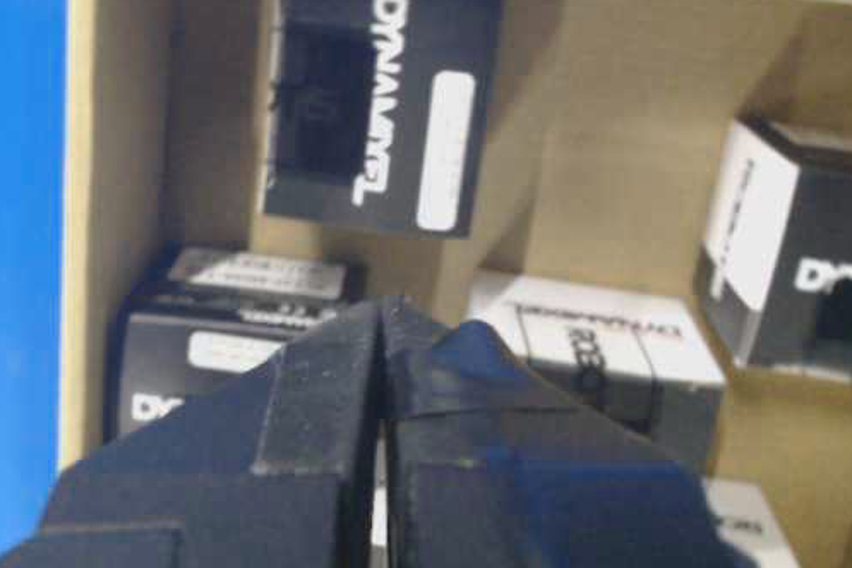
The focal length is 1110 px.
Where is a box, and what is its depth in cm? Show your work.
Pixel: (383, 96)
Endpoints: (274, 84), (486, 108)
Apparent size = √((486 − 274)² + (108 − 84)²) = 213 px
True size ≈ 4.6 cm
Depth = focal length × true size / apparent size = 1110 × 4.6 / 213 = 24.0 cm
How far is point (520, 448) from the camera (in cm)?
9.4
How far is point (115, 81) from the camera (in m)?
0.245
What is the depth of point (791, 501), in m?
0.323
